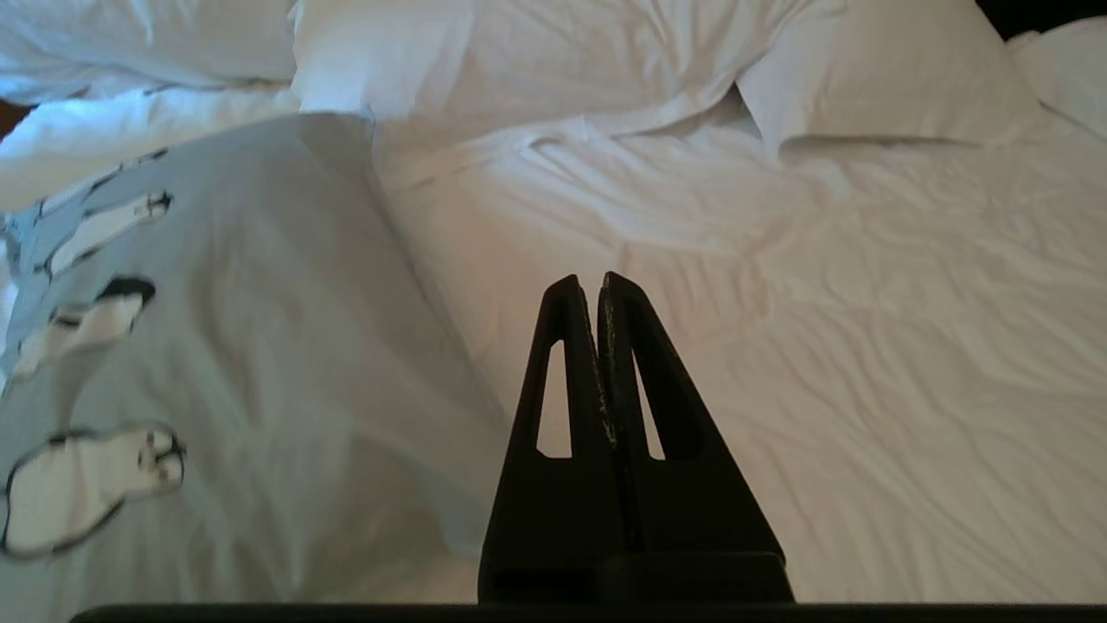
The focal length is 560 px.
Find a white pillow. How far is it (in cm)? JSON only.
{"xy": [893, 70], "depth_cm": 72.9}
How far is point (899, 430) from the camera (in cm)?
47.4
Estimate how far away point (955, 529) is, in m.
0.419
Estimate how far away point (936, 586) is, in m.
0.399
